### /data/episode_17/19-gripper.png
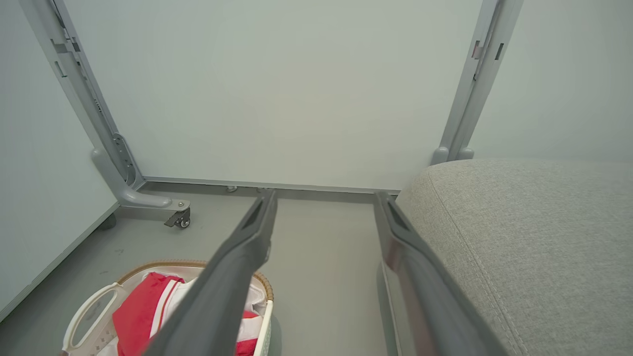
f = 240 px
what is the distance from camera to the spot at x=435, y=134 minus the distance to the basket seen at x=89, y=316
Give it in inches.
11.1 inches

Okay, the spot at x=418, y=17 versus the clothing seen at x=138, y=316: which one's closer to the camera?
the clothing seen at x=138, y=316

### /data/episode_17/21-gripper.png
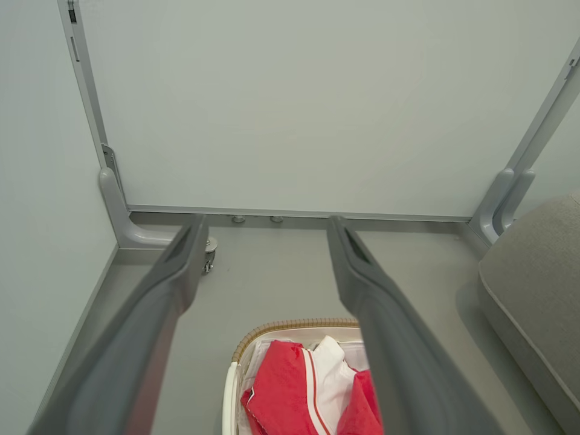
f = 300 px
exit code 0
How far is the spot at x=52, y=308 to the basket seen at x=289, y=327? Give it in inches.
13.3 inches

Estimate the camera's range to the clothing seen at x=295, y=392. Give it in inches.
15.0 inches

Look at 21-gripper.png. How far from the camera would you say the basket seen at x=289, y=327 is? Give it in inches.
17.4 inches

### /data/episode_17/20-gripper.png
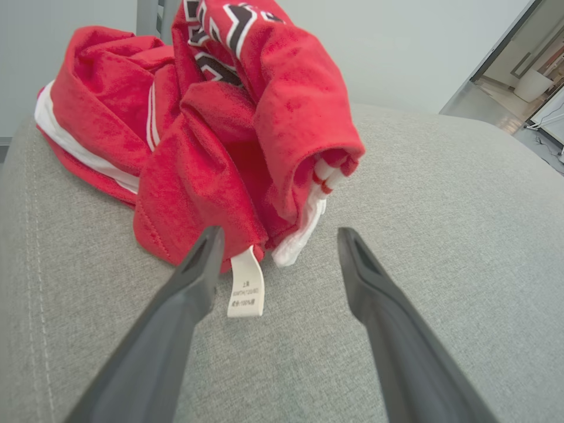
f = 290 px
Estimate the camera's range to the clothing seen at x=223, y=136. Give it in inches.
5.7 inches

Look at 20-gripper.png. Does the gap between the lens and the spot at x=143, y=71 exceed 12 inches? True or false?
false

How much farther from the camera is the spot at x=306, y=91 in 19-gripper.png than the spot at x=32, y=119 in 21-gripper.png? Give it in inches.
12.3 inches

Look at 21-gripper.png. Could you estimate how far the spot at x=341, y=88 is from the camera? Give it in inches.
23.6 inches

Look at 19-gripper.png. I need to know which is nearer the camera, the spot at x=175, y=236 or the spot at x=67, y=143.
the spot at x=67, y=143

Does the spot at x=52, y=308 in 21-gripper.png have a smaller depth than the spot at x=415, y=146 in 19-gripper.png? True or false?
true

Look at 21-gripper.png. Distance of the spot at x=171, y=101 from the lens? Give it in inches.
22.0 inches

